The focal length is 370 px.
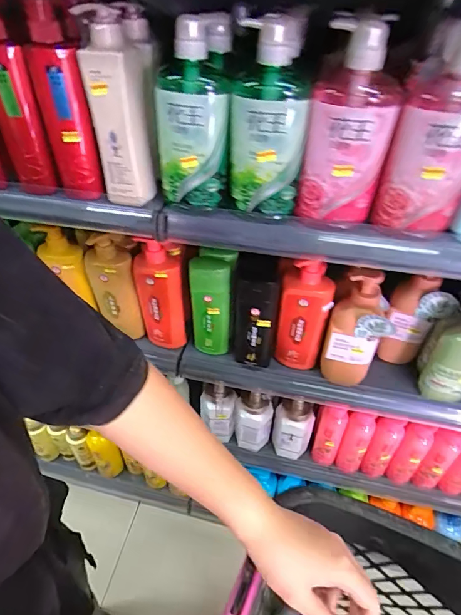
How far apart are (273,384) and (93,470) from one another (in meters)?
0.790

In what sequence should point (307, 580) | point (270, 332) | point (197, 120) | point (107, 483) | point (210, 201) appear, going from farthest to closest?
point (107, 483), point (270, 332), point (210, 201), point (197, 120), point (307, 580)

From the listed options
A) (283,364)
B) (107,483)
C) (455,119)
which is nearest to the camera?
(455,119)

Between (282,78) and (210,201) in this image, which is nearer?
(282,78)

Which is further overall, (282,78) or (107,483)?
(107,483)

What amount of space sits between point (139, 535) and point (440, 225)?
4.183 ft

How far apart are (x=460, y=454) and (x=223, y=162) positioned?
76.9cm

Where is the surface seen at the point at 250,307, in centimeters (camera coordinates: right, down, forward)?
(3.6, -0.1, 64.7)

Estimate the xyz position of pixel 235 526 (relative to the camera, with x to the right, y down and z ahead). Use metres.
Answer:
(0.004, 0.202, 0.338)

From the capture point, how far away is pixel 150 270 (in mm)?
656

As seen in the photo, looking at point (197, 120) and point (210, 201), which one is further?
point (210, 201)

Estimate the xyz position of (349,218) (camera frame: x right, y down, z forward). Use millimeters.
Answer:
(159, -119, 488)

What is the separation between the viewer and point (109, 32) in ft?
1.400

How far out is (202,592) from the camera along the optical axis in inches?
43.22

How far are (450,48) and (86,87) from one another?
1.378 feet

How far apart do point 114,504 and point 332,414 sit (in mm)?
810

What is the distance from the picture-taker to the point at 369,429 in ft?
2.653

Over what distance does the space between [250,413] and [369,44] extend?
0.716 meters

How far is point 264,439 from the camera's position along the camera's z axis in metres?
0.910

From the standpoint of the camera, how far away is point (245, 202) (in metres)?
0.501

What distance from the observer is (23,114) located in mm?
496

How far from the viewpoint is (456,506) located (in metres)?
0.881

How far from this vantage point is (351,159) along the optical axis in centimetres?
43.1
